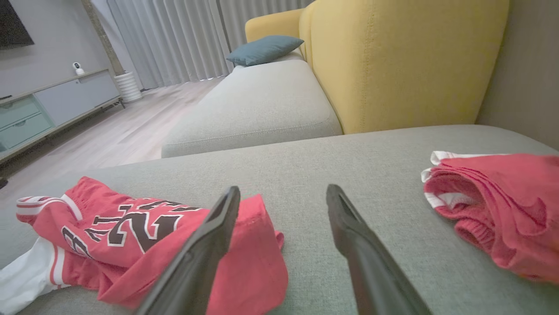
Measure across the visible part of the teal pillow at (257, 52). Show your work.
Actual size ≈ 52.2 cm
Opposite edges: (232, 62), (297, 38)
Size in the image = sqrt((297 - 232)^2 + (62 - 38)^2) = 69 px
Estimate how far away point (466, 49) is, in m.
0.411
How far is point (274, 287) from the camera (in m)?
0.160
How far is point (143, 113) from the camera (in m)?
2.331
